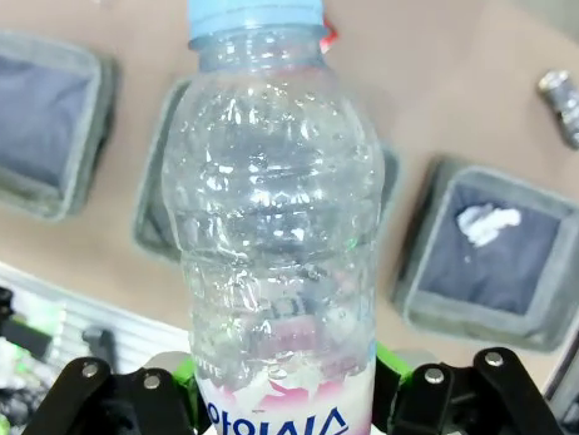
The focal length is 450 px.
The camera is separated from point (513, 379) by 0.10 metres.
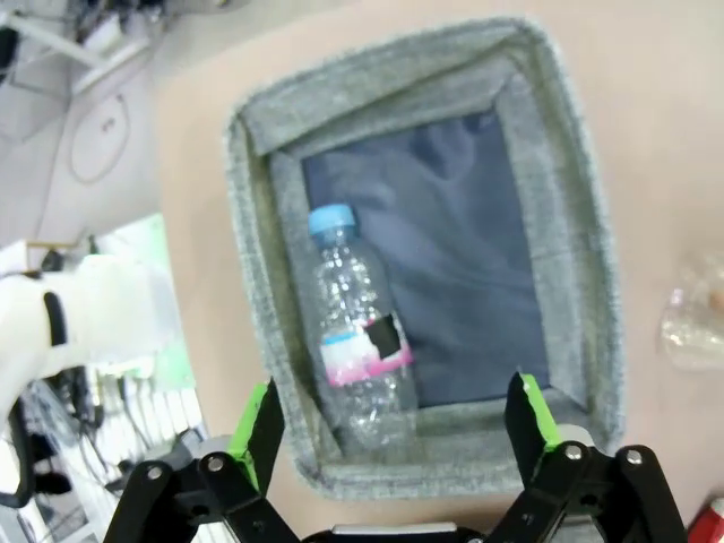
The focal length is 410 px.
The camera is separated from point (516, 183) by 0.28 metres.
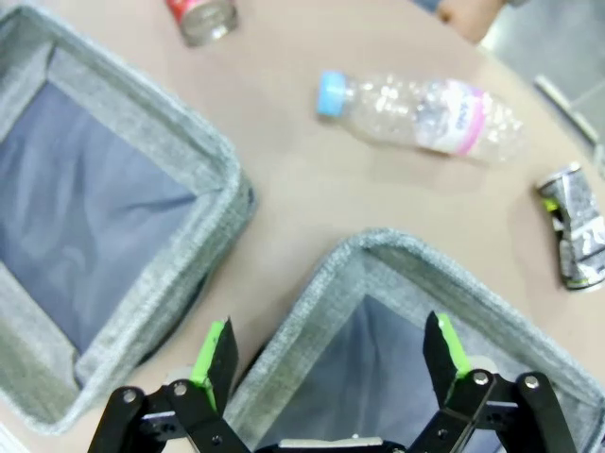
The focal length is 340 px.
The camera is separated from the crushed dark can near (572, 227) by 0.23 metres.
